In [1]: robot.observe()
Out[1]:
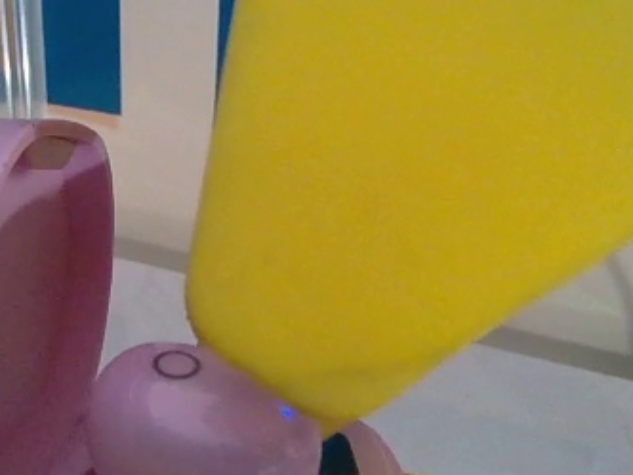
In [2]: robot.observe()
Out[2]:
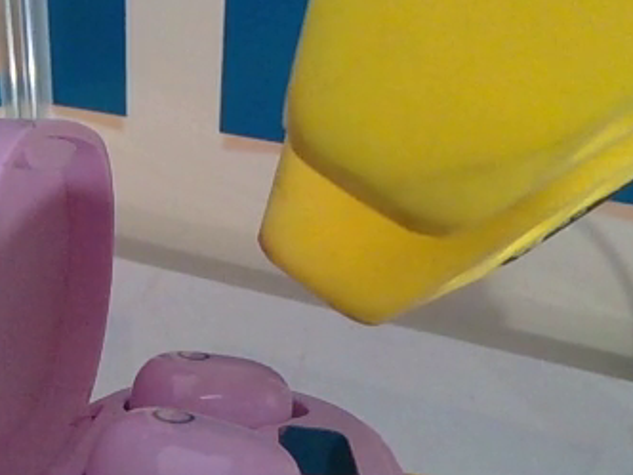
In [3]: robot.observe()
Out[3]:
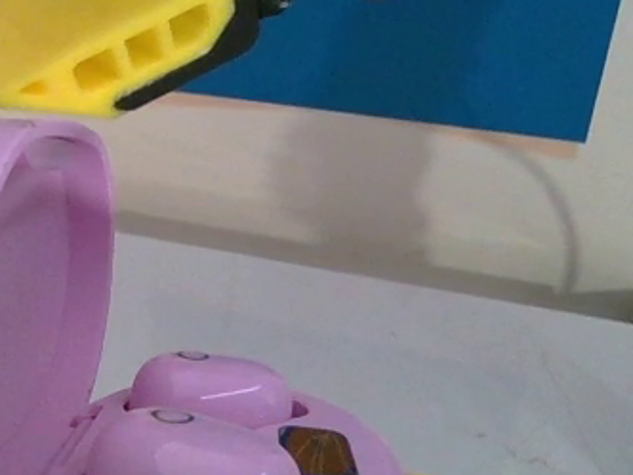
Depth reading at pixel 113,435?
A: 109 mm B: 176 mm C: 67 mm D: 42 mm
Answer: C
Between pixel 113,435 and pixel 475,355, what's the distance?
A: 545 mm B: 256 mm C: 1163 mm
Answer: A
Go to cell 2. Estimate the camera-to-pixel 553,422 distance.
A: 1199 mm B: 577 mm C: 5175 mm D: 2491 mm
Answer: B
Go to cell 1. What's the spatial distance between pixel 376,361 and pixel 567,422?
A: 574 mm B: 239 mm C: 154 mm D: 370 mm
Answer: A
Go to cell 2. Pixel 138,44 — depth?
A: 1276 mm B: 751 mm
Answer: B
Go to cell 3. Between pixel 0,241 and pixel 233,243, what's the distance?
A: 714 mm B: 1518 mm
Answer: A
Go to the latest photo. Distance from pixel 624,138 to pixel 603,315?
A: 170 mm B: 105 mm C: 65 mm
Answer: A
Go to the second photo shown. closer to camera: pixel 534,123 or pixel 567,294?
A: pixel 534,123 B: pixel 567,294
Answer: A
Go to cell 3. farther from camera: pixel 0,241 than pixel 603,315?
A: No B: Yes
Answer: A
